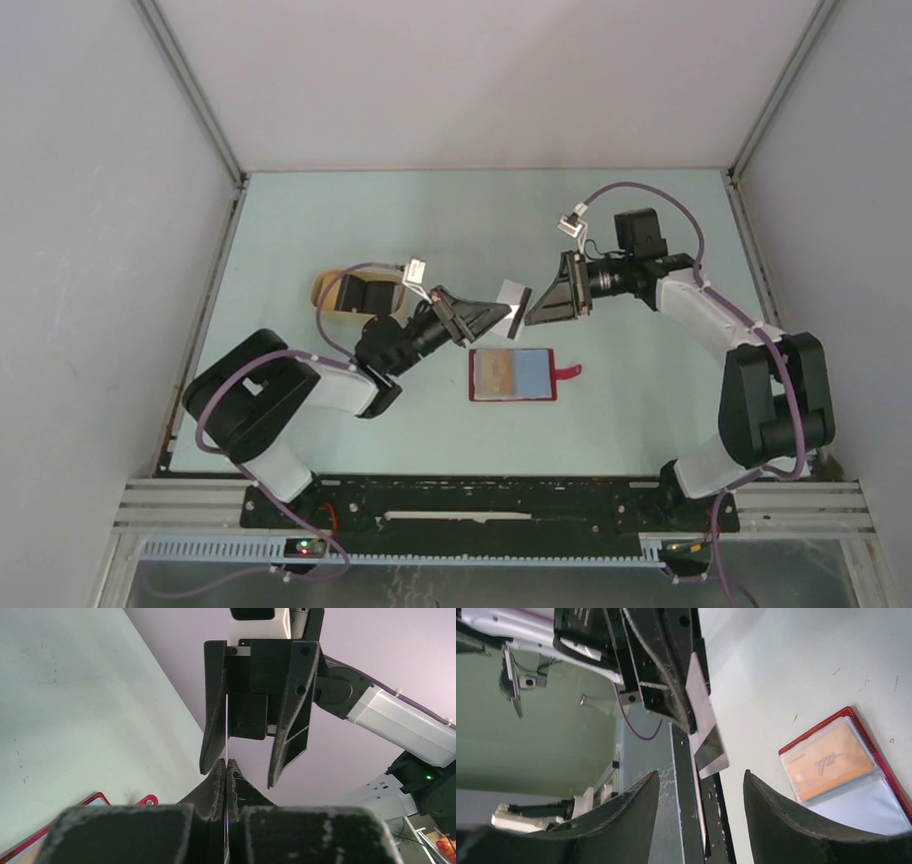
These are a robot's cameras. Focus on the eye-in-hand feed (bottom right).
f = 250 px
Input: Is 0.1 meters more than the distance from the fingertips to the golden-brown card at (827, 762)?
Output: Nope.
